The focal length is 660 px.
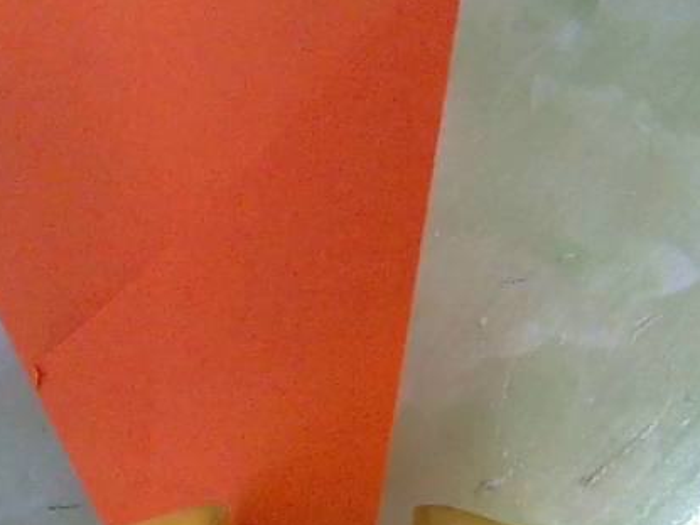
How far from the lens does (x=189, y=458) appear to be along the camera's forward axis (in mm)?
107

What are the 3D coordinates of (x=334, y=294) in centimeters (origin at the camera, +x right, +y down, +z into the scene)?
(-0.3, 0.5, 10.8)

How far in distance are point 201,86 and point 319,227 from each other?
32 mm

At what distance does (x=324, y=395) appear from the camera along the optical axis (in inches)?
4.10

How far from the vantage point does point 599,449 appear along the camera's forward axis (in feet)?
0.357

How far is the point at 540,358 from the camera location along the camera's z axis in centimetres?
11.1

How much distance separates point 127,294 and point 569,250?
0.076 m

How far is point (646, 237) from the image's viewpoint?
4.40 inches

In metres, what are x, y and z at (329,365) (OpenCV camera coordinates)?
(-0.003, 0.016, 0.105)

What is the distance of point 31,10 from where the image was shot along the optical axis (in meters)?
0.120

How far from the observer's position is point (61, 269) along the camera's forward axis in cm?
11.7

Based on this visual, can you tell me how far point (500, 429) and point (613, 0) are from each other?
75mm

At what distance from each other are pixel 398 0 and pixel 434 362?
61 millimetres

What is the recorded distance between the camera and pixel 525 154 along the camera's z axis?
0.378ft

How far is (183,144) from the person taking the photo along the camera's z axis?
115 millimetres

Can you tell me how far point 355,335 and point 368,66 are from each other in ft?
0.146

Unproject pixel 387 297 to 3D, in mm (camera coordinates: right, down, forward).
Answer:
(6, 6, 109)

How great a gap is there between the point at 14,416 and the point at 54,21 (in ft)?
0.241
